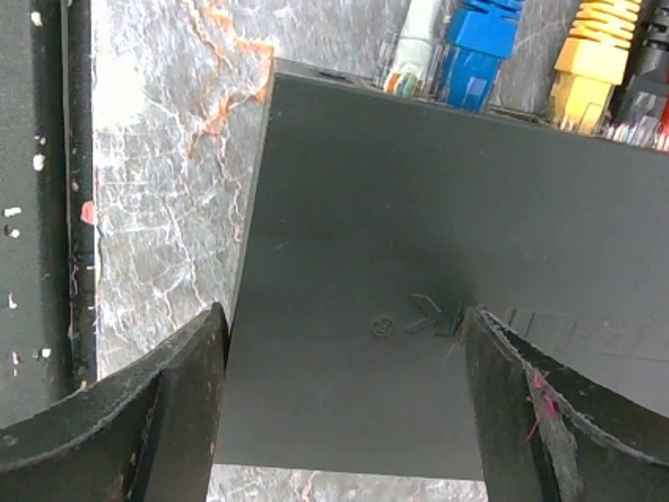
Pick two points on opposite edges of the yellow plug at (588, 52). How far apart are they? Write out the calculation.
Real span ≈ 1.5 cm
Endpoints: (564, 46), (625, 62)
Apparent span = √((625 − 564)² + (62 − 46)²) = 63 px
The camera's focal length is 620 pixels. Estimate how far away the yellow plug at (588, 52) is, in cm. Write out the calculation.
Distance from the camera = focal length × real span / apparent span = 620 × 1.5 / 63 = 14.8 cm
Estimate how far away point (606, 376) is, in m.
0.165
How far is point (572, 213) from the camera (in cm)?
14.2
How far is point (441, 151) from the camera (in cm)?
13.2
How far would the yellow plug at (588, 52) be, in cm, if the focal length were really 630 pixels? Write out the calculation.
Distance from the camera = focal length × real span / apparent span = 630 × 1.5 / 63 = 15.0 cm
